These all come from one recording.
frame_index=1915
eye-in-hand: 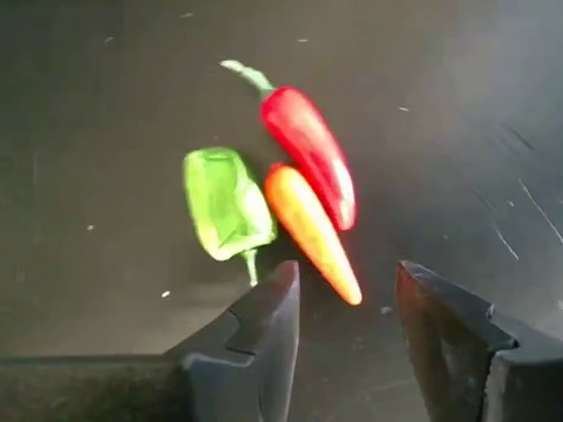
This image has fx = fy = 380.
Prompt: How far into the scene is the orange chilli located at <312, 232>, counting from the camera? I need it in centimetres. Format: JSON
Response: {"estimate_cm": 13.1}

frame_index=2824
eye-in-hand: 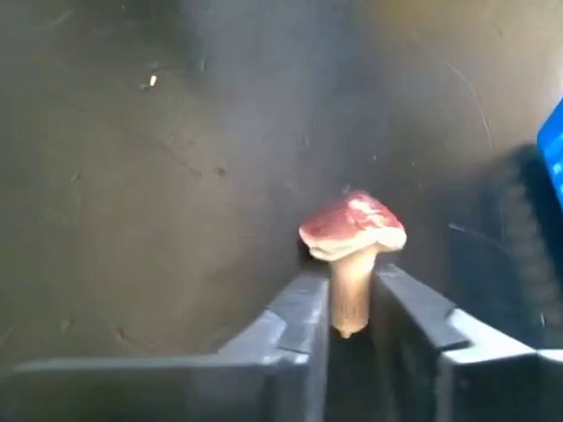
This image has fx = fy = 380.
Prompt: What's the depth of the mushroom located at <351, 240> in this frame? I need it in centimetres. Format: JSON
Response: {"estimate_cm": 9.6}

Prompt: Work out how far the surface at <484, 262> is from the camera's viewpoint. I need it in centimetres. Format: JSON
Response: {"estimate_cm": 11.4}

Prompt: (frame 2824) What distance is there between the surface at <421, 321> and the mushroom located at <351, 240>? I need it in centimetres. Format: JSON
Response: {"estimate_cm": 3.3}

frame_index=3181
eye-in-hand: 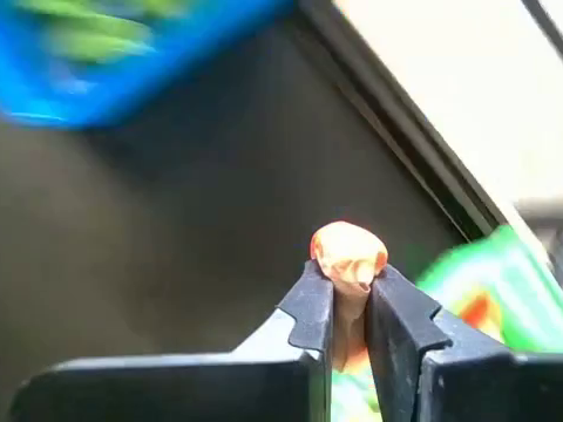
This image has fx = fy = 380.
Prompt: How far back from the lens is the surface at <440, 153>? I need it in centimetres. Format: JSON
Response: {"estimate_cm": 23.1}

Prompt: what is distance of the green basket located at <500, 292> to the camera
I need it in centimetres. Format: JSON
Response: {"estimate_cm": 19.3}

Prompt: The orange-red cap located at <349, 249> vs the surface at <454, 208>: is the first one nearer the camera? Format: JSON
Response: {"estimate": true}

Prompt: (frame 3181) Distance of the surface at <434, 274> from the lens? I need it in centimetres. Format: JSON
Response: {"estimate_cm": 22.9}

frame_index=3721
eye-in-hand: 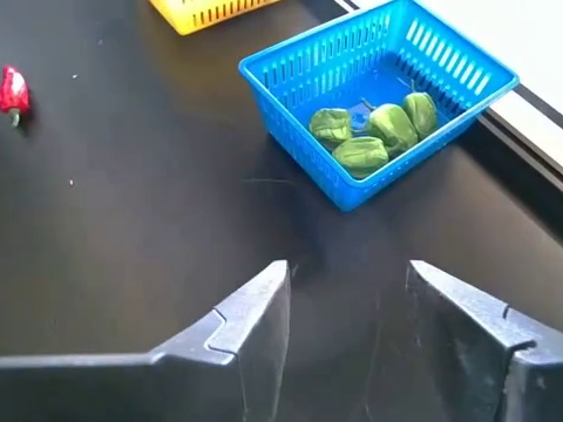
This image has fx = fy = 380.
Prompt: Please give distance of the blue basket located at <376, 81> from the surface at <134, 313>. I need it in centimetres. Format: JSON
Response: {"estimate_cm": 24.2}

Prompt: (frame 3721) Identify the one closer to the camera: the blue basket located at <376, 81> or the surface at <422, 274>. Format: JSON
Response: {"estimate": "surface at <422, 274>"}

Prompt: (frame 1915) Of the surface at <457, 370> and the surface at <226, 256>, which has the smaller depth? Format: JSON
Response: {"estimate": "surface at <457, 370>"}

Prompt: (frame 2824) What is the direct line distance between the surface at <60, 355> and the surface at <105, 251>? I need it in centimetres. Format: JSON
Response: {"estimate_cm": 2.8}

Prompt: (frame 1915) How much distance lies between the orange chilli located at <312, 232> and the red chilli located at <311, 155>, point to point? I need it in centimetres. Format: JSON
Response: {"estimate_cm": 2.6}

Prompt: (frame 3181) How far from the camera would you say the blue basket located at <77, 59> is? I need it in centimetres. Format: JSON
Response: {"estimate_cm": 18.8}

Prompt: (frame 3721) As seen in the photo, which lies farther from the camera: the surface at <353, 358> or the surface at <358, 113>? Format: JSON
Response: {"estimate": "surface at <358, 113>"}

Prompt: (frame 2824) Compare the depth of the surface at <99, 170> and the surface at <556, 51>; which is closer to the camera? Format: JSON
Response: {"estimate": "surface at <99, 170>"}

